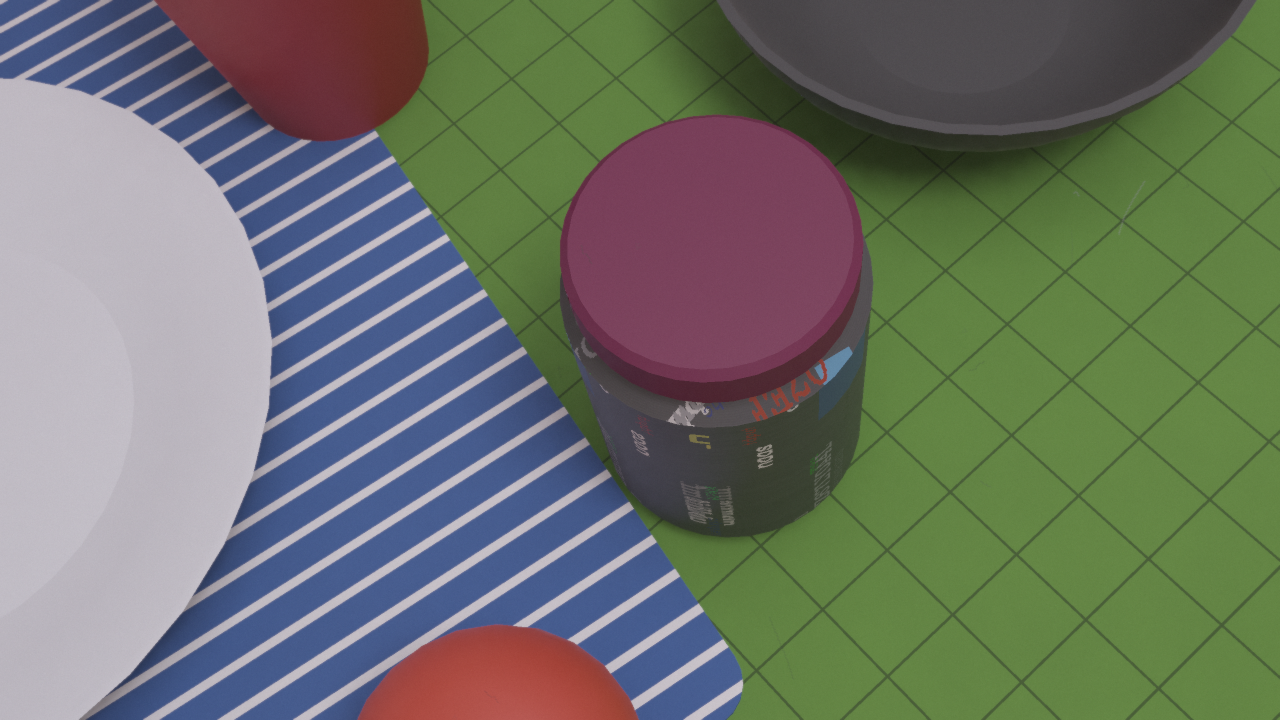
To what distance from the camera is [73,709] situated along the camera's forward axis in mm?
360

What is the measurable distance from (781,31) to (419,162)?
0.117 metres

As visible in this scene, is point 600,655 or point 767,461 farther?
point 600,655

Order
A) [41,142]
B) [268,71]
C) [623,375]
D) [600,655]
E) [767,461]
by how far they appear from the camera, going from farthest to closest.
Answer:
[41,142] > [268,71] > [600,655] > [767,461] > [623,375]

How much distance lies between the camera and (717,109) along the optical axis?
1.454ft

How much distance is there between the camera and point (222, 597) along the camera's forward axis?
39.4 centimetres

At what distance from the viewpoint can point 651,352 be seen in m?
0.296

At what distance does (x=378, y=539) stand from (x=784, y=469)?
121mm

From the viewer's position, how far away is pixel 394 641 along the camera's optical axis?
38.4cm

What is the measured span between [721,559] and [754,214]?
115mm

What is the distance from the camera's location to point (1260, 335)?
39.5 centimetres

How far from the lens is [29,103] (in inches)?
17.40

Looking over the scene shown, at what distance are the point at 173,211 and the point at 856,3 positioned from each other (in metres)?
0.216

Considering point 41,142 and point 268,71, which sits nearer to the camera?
point 268,71

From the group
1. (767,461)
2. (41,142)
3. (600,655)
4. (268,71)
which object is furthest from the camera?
(41,142)

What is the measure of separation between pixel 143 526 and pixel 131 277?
0.262 ft

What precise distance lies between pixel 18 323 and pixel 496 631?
197 millimetres

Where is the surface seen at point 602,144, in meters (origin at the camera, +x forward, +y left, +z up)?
(0.442, 0.011, 0.066)

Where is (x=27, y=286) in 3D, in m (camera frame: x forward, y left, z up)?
(0.437, 0.185, 0.022)

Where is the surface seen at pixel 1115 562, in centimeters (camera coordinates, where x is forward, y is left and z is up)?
(37.4, -12.3, -5.2)

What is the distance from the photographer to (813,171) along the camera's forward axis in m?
0.309

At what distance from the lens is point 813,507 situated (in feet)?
1.247
